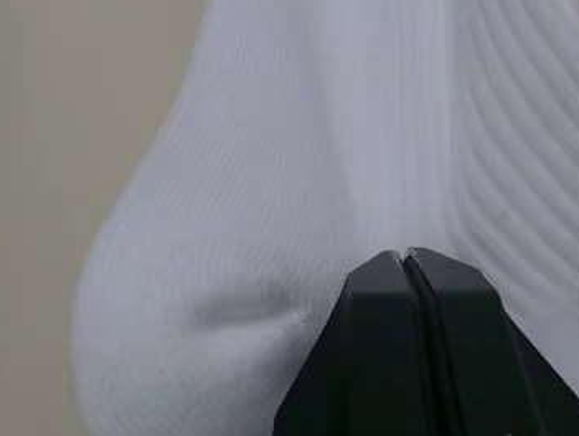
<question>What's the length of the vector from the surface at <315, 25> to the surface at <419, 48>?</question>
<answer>2.2 cm</answer>
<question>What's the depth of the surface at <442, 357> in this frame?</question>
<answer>6.5 cm</answer>
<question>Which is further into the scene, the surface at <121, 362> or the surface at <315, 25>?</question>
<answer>the surface at <315, 25></answer>
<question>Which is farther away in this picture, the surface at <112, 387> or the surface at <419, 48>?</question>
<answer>the surface at <419, 48></answer>
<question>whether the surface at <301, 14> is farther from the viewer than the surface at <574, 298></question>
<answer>yes</answer>
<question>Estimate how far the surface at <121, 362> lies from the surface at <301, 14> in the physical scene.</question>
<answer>8.1 cm</answer>
